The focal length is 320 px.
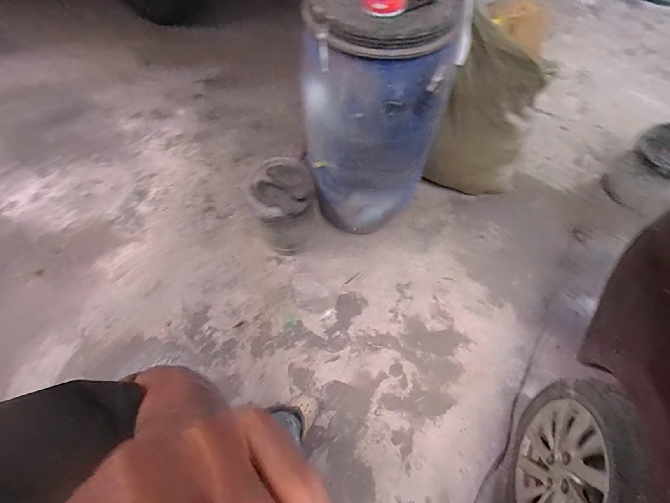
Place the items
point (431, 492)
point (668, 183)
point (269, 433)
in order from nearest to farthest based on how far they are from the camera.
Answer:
1. point (269, 433)
2. point (431, 492)
3. point (668, 183)

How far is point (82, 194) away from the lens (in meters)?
1.566

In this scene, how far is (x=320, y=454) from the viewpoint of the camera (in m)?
1.207

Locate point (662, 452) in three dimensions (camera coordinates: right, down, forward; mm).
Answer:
(736, 452, 728)

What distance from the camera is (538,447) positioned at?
106.5 cm

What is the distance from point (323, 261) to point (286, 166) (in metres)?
0.467

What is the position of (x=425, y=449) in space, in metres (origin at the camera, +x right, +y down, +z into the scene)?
(0.346, 0.752, 1.233)

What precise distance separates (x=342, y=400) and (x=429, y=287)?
636 millimetres

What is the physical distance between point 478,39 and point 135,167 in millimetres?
1726

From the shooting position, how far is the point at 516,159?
5.196 feet

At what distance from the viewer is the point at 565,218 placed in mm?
1634

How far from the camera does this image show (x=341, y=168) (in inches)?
46.29

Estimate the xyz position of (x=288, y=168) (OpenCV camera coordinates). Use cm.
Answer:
(-18.7, -33.5, 130.6)

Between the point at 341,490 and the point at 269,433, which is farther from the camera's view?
the point at 341,490

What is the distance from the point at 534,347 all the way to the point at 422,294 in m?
0.501

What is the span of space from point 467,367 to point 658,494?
2.177 feet

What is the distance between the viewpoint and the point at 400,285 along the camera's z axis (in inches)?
59.22

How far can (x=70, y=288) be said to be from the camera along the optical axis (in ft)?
4.833

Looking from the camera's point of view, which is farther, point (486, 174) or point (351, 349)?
point (486, 174)

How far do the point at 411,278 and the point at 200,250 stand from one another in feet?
3.273

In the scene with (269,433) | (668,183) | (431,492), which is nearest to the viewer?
(269,433)

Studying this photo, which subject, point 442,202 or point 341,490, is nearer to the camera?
point 341,490

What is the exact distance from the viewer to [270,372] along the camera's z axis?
133.6 centimetres
